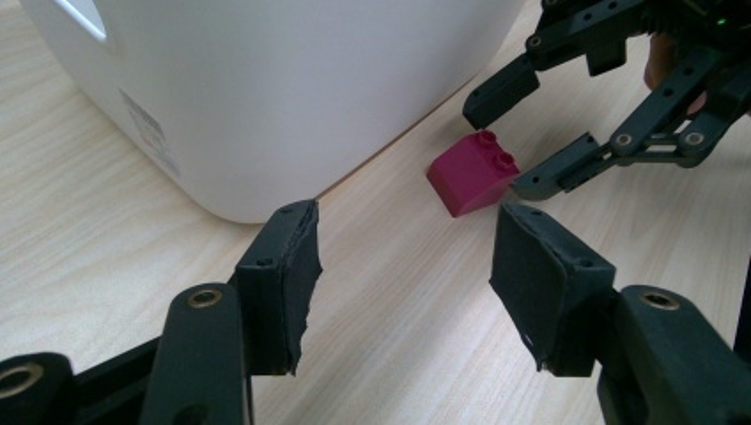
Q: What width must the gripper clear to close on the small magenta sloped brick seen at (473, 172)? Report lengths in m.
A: 0.041 m
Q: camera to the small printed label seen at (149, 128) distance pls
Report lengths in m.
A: 0.144 m
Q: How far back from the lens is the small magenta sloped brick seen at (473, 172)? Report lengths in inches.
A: 7.9 in
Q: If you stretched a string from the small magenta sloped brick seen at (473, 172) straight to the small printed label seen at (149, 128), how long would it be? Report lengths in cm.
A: 14.8 cm
